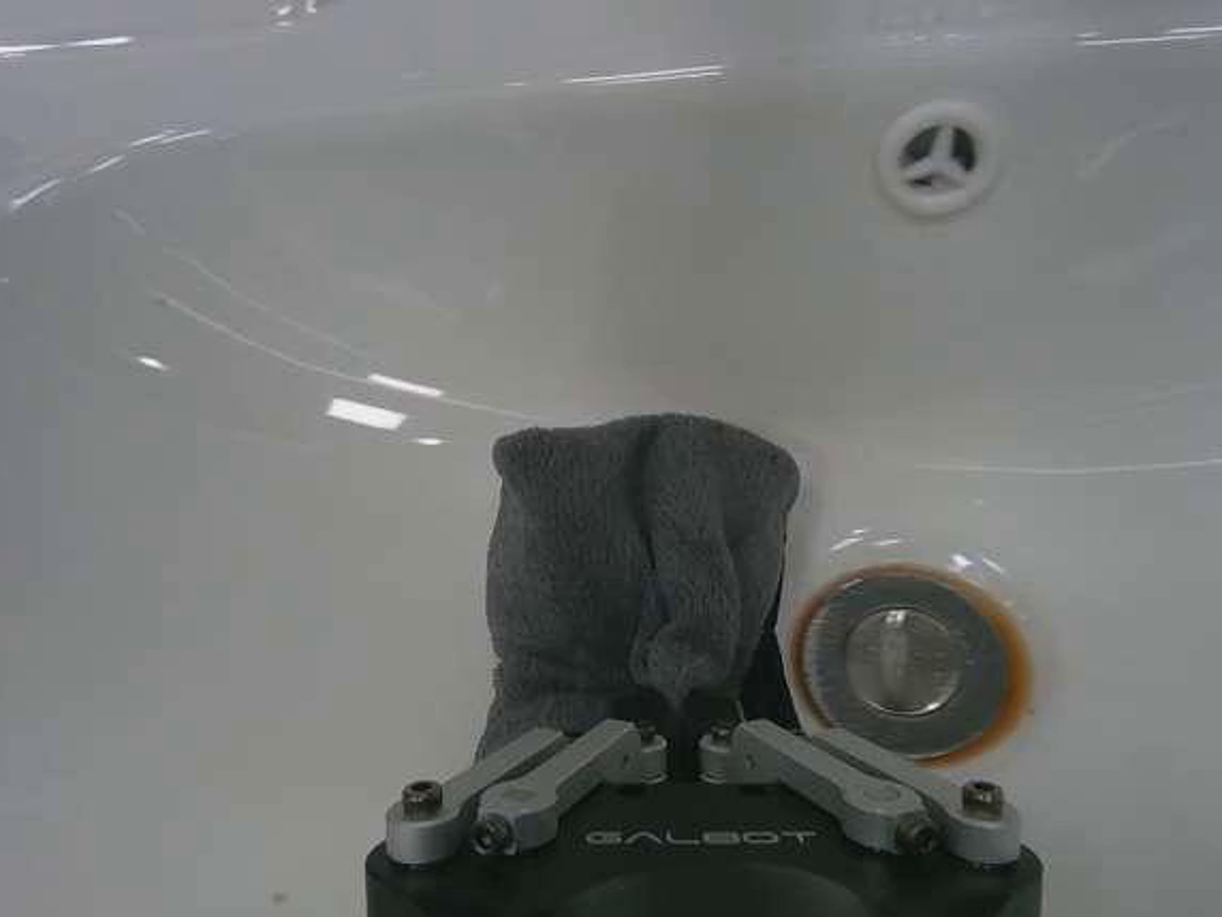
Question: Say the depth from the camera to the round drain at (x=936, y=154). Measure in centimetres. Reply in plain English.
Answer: The z-distance from the camera to the round drain at (x=936, y=154) is 20.6 cm.

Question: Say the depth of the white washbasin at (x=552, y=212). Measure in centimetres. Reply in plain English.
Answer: The z-distance from the camera to the white washbasin at (x=552, y=212) is 23.8 cm.

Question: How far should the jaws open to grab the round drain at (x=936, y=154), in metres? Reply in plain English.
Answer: The real-world width of the round drain at (x=936, y=154) is close to 0.029 m.

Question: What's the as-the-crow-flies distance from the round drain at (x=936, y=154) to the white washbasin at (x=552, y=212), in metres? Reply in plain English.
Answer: Measured point to point, the round drain at (x=936, y=154) and the white washbasin at (x=552, y=212) are 0.104 m apart.

